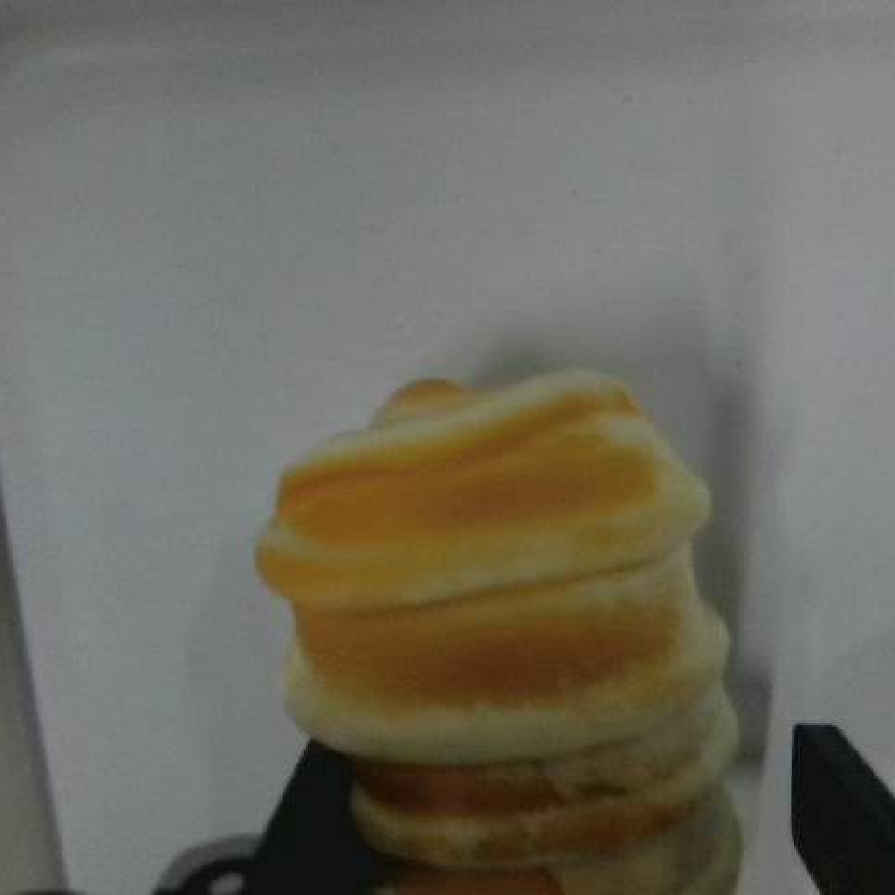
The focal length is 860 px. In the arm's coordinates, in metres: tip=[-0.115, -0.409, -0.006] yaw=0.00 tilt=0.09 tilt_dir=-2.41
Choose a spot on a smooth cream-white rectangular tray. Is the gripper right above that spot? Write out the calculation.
Smooth cream-white rectangular tray: pixel (204, 222)
Where the gripper would land: (574, 765)
Gap right in the picture ~ -0.059 m
Gap up in the picture ~ 0.099 m
Picture right, in the arm's axes = (cos(yaw), sin(yaw)) = (cos(0.00), sin(0.00)) = (1.000, 0.000)
Picture up, in the arm's axes = (-sin(yaw), cos(yaw)) = (0.000, 1.000)
Move = gap right * picture right + gap up * picture up = -0.059 * (1.000, 0.000) + 0.099 * (0.000, 1.000) = (-0.059, 0.099) m
Target = tip + move = (-0.115, -0.409) + (-0.059, 0.099) = (-0.174, -0.310) m
Distance to move = sqrt((-0.059)**2 + 0.099**2) = 0.115 m
Lined up (within 0.02 m)? 0.115 >= 0.02, so no
